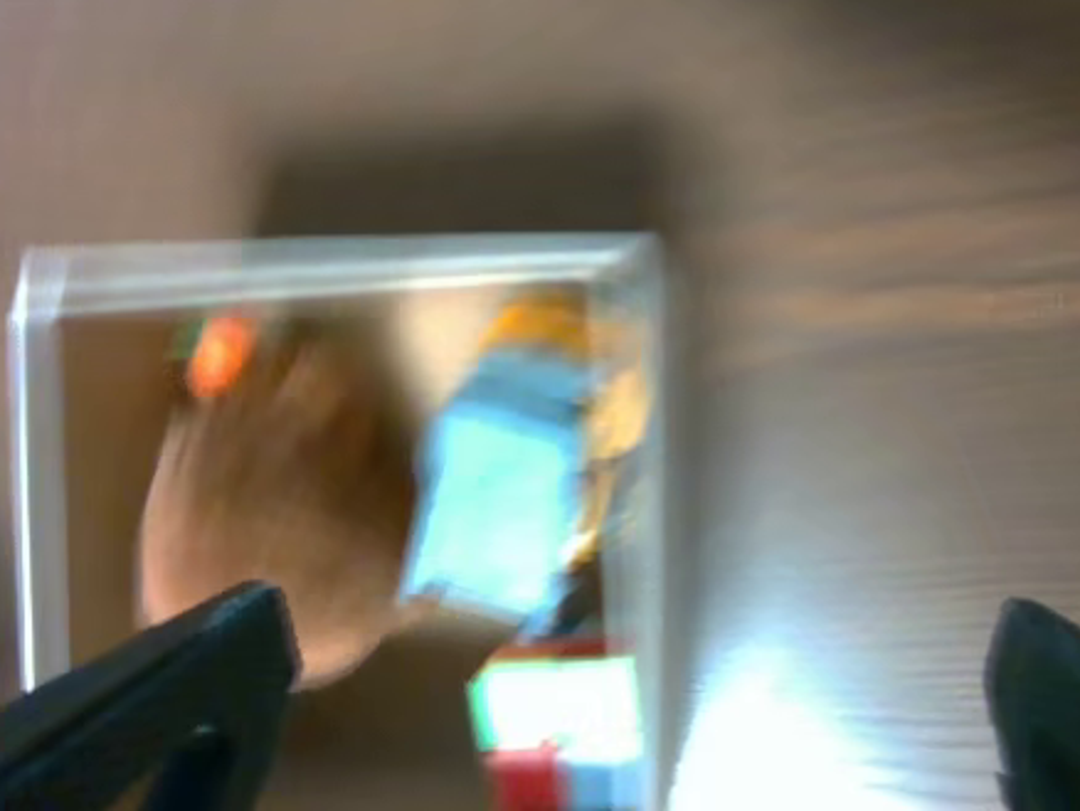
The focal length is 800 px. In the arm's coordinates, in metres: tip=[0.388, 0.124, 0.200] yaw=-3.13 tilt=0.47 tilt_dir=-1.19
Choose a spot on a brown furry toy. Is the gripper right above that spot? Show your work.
Brown furry toy: at (282, 491)
Spot straight below the gripper: (731, 461)
Error right in the picture ≈ -0.140 m
Error up in the picture ≈ -0.006 m
Picture right, in the arm's axes = (cos(yaw), sin(yaw)) = (cos(-3.13), sin(-3.13)) = (-1.000, -0.012)
Picture up, in the arm's axes = (-sin(yaw), cos(yaw)) = (0.012, -1.000)
Move = error right * picture right + error up * picture up = -0.140 * (-1.000, -0.012) + (-0.006) * (0.012, -1.000) = (0.140, 0.008) m
Target = tip + move = (0.388, 0.124) + (0.140, 0.008) = (0.528, 0.132) m
Length of the move = sqrt(0.140^2 + 0.008^2) = 0.140 m
Lined up (within 0.02 m)? 0.140 >= 0.02, so no
